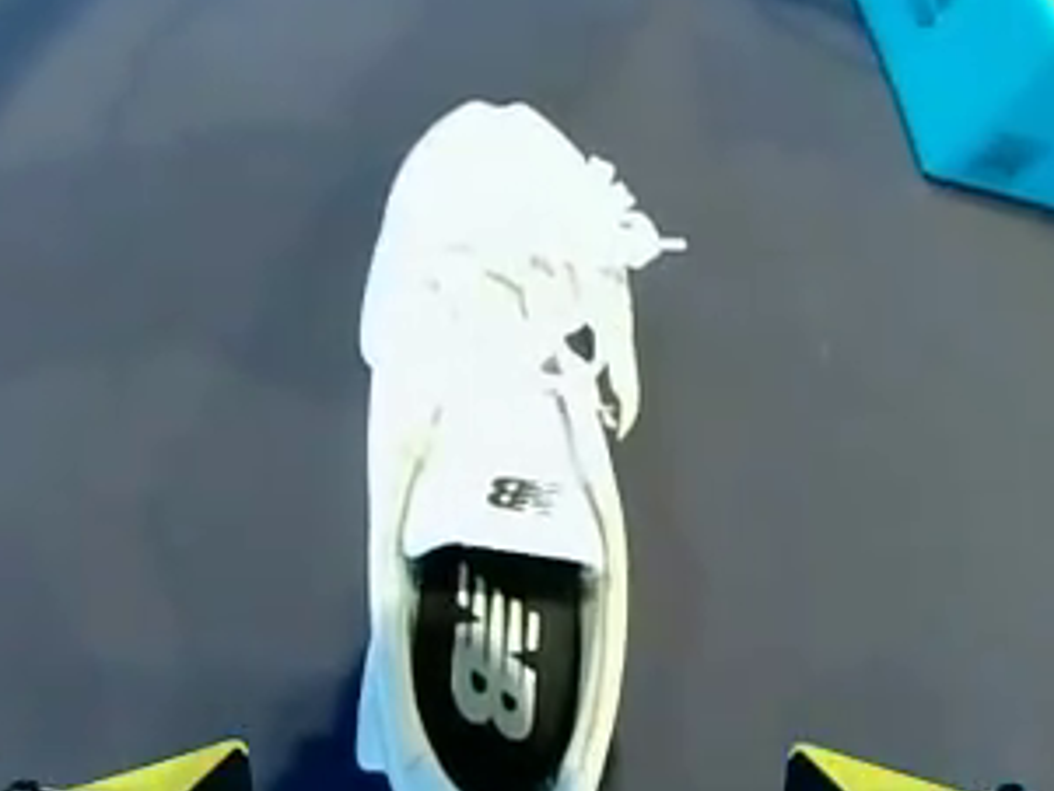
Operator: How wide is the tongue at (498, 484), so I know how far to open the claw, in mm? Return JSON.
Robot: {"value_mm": 43}
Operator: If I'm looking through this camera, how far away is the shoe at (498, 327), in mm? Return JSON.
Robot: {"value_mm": 221}
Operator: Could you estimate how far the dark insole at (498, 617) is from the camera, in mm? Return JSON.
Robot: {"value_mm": 198}
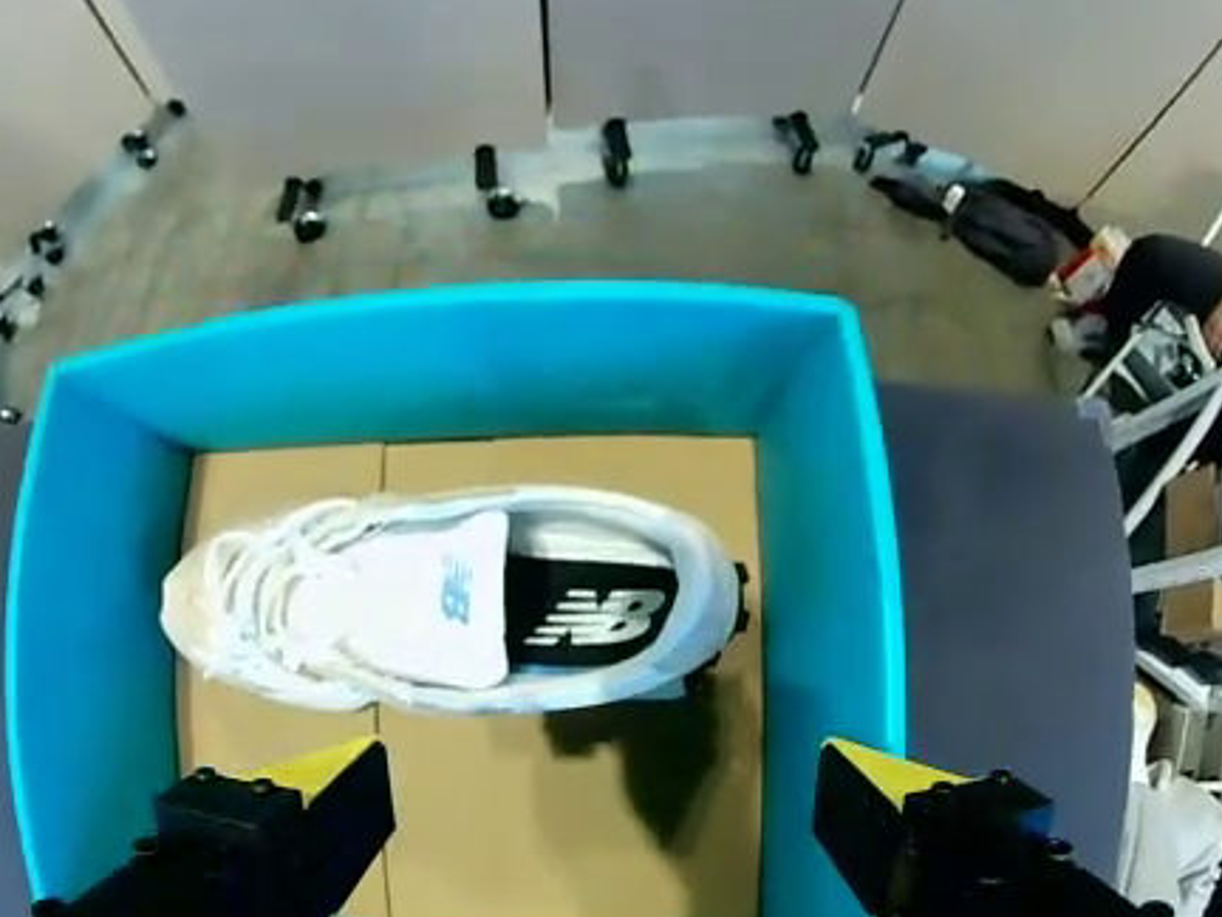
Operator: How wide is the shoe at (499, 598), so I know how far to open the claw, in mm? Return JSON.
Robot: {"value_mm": 82}
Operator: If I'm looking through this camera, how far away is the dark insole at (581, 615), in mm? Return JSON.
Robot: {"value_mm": 263}
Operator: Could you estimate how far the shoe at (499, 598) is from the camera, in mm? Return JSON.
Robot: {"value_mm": 204}
